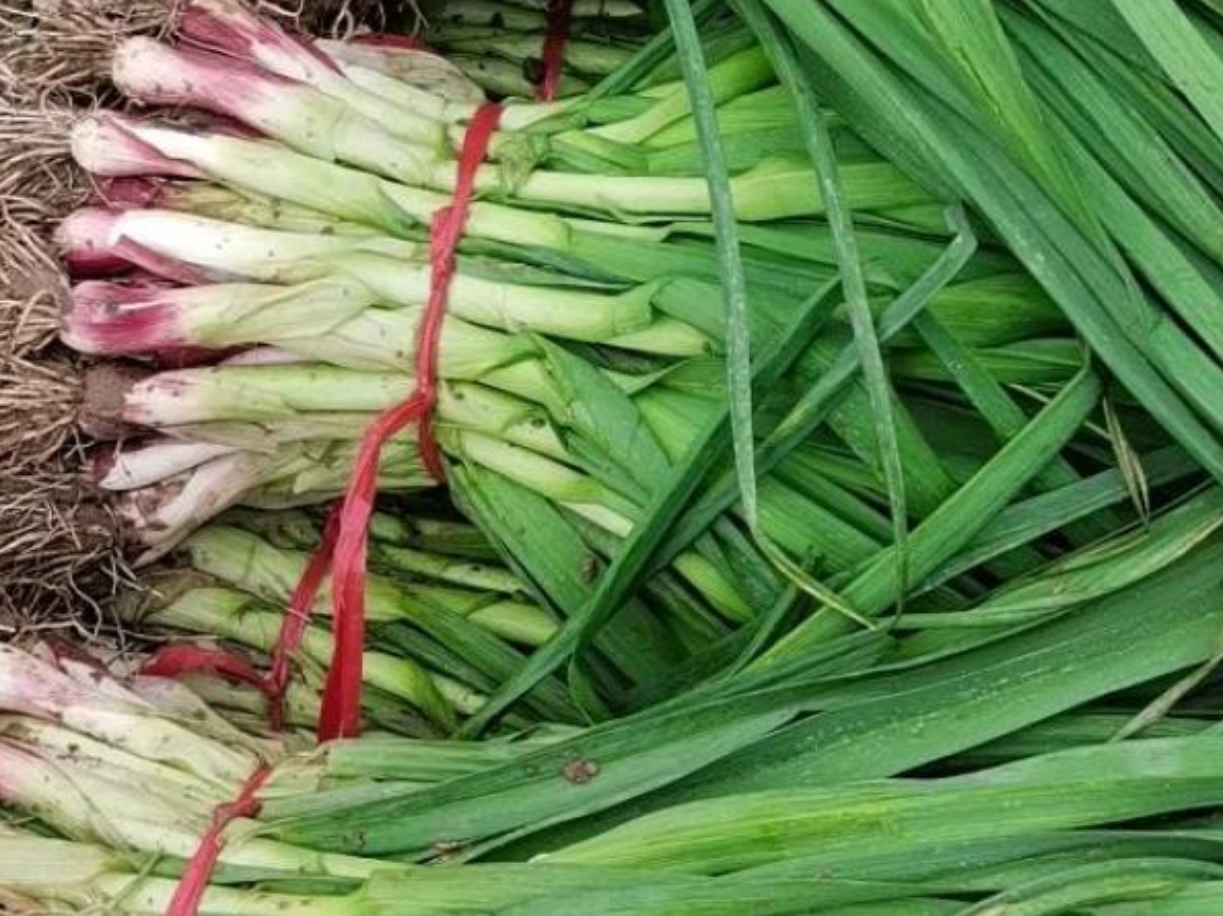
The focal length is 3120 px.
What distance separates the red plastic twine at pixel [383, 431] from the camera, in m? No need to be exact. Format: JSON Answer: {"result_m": 0.82}
